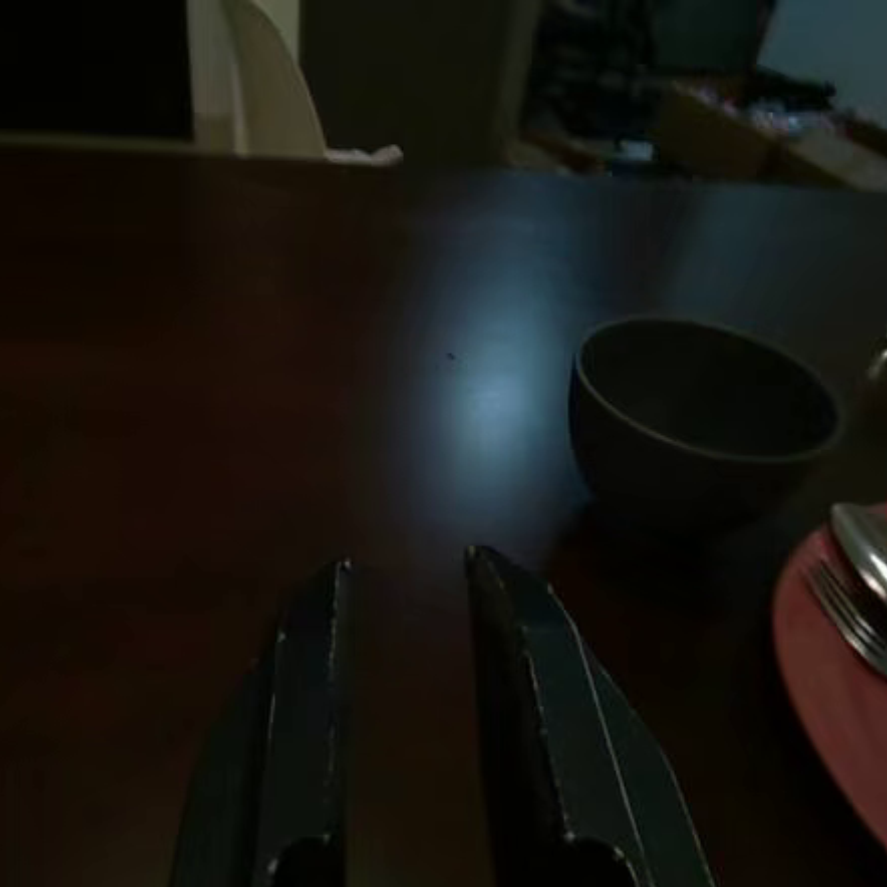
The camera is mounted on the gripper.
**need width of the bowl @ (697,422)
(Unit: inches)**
I'd put it at 3.4 inches.

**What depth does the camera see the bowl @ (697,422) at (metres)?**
I'd say 0.344 metres.

